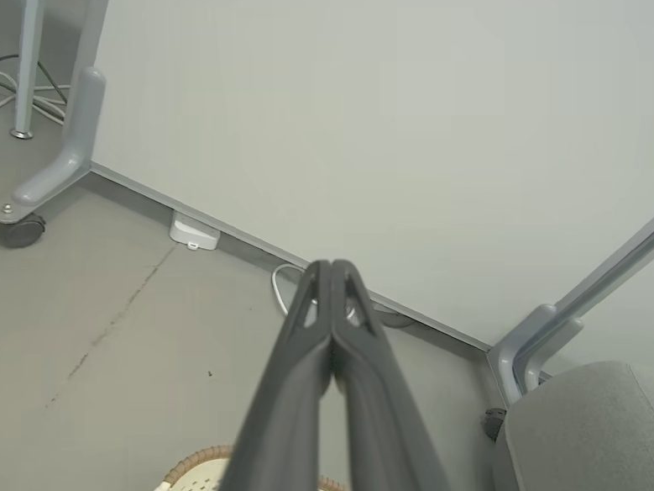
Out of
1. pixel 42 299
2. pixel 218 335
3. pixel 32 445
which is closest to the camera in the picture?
pixel 32 445

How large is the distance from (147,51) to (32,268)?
379mm

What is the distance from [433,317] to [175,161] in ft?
1.999

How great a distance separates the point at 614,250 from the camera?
29.88 inches

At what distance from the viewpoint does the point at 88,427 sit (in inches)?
20.04

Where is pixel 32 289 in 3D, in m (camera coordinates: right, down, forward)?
(-0.431, 0.065, 0.609)

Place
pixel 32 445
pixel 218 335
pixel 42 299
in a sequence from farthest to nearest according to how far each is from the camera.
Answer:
pixel 218 335 → pixel 42 299 → pixel 32 445

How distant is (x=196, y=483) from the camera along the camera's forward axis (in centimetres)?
42.3

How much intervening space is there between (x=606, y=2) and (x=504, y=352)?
0.696 metres

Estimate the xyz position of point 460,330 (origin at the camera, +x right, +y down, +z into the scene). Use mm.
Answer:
(301, 190, 907)

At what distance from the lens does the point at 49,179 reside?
2.222 ft

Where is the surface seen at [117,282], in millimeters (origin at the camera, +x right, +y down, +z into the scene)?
(-344, 60, 690)

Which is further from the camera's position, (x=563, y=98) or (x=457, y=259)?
(x=457, y=259)

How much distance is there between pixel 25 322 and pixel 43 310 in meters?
0.028

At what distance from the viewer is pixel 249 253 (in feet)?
2.940

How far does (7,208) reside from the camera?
61.5 centimetres

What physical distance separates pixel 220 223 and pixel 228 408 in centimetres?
35.0

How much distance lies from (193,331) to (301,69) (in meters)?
0.456

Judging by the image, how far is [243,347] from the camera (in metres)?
0.705

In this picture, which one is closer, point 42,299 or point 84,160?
point 42,299

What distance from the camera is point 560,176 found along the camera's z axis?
0.690 meters

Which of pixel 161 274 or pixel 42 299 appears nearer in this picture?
pixel 42 299

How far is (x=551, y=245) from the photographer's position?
30.14 inches
